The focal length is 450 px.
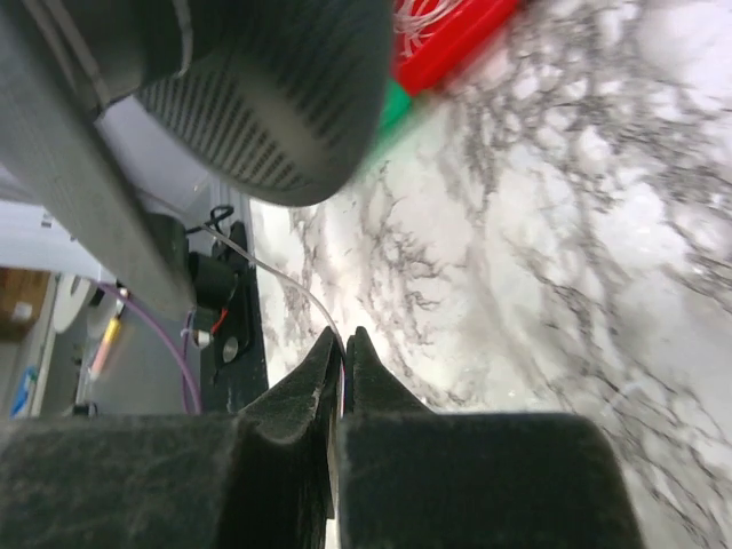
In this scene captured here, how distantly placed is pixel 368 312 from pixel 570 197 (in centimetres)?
19.0

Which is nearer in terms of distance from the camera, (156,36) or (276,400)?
(276,400)

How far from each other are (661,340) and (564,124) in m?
0.170

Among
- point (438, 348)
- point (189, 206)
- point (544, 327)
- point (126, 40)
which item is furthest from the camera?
point (189, 206)

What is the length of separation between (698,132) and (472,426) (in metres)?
0.312

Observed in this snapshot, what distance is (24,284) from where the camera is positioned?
7.238ft

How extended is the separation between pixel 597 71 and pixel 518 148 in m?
0.074

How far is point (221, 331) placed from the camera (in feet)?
1.844

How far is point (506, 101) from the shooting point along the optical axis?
0.370m

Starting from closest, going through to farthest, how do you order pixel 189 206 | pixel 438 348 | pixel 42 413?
1. pixel 438 348
2. pixel 189 206
3. pixel 42 413

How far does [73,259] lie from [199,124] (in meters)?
0.369

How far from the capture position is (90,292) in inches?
33.47

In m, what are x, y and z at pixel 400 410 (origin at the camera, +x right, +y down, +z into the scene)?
(0.006, 0.024, 0.080)

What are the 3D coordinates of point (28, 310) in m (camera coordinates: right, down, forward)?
(-1.684, 0.161, 2.182)

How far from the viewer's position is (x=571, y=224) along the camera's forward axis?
29.9cm

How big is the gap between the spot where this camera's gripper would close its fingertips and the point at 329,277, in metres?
0.310

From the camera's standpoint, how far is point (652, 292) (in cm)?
25.4

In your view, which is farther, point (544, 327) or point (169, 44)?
point (544, 327)

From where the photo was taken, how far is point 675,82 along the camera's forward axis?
28.1 cm

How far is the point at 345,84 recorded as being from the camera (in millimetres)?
108

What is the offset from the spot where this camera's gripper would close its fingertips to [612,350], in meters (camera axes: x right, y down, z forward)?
(0.147, 0.023, 0.110)

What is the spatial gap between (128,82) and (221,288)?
0.446 meters

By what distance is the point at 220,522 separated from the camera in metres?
0.034

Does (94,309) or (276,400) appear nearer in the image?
(276,400)

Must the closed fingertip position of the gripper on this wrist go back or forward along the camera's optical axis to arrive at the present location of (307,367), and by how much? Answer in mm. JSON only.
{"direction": "back", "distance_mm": 44}

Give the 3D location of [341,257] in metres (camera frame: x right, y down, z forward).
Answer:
(-0.028, -0.020, 0.454)

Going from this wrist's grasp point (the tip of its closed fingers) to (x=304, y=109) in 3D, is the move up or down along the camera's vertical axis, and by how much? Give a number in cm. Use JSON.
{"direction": "up", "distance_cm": 6.6}
